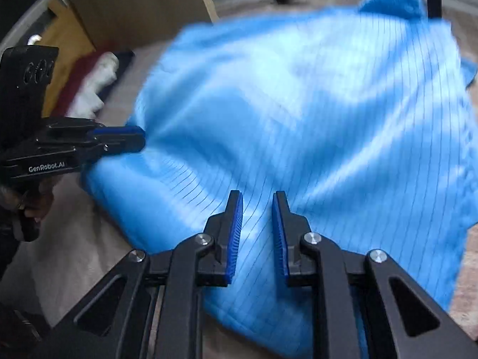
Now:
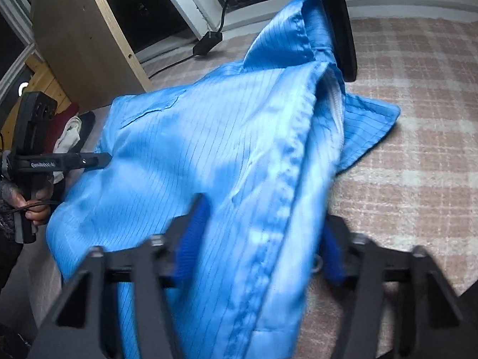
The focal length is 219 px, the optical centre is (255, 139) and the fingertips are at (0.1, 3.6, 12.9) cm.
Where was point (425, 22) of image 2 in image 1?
[477, 18]
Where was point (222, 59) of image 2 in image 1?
[308, 8]
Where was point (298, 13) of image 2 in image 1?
out of view
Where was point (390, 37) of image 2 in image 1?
[455, 23]
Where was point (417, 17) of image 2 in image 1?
[471, 14]
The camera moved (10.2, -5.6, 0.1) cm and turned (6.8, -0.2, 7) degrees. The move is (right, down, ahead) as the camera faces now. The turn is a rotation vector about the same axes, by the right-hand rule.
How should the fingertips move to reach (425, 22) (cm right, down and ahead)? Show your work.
Match in image 1: (477, 18)
Lens distortion: too large to triangulate
Depth by eye ≈ 16.2 cm
Right of the camera ≈ 19.1 cm
Down from the camera ≈ -13.1 cm
Offset = (right, down, depth) - fingertips = (19.1, -13.1, 16.2) - (0.1, 3.6, 12.9) = (19.0, -16.7, 3.3) cm
Would the fingertips close on that exact spot? no
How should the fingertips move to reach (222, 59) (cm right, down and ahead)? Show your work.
Match in image 1: (308, 8)
Lens distortion: too large to triangulate
Depth by eye ≈ 30.3 cm
Right of the camera ≈ -4.8 cm
Down from the camera ≈ -11.7 cm
Offset = (right, down, depth) - fingertips = (-4.8, -11.7, 30.3) - (0.1, 3.6, 12.9) = (-4.9, -15.3, 17.4) cm
Would the fingertips close on that exact spot? no
